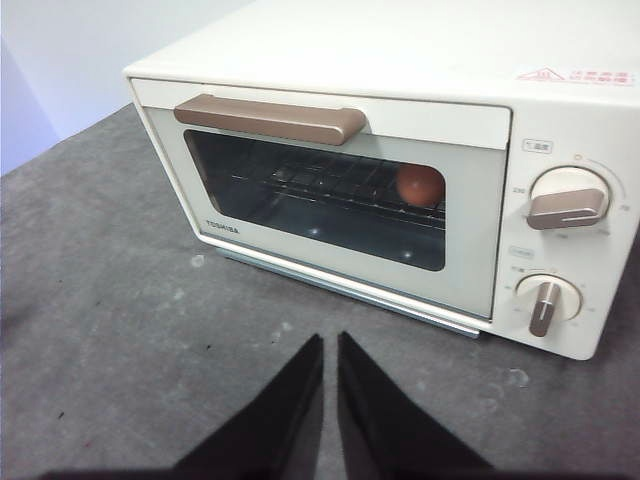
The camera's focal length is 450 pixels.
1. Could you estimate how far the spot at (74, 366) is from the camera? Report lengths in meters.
0.392
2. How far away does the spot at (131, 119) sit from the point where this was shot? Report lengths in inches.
31.7
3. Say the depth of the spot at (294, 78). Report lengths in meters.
0.278
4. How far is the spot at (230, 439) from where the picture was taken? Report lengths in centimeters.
7.3
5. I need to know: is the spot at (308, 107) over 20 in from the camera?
nope
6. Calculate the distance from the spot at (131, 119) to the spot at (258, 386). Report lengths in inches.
24.9
